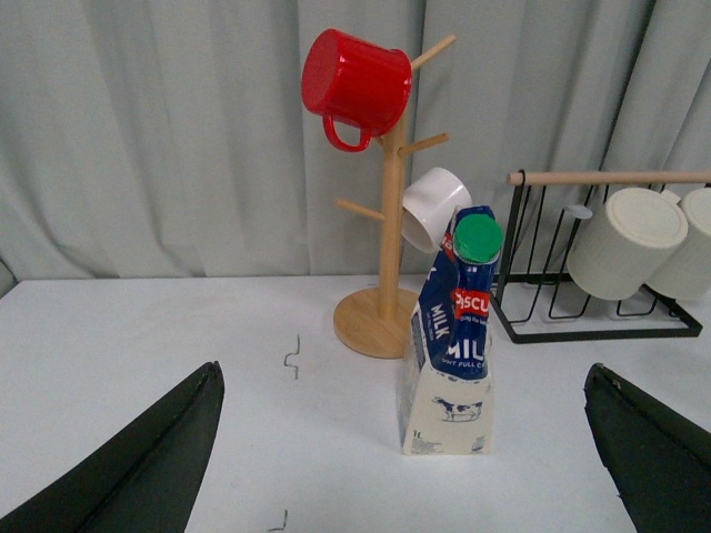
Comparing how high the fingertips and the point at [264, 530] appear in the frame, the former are higher.
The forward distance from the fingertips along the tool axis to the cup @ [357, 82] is 28.8 centimeters.
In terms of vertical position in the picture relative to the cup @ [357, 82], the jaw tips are further down.
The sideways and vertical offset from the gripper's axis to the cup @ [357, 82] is 0.8 centimeters left and 2.7 centimeters up.
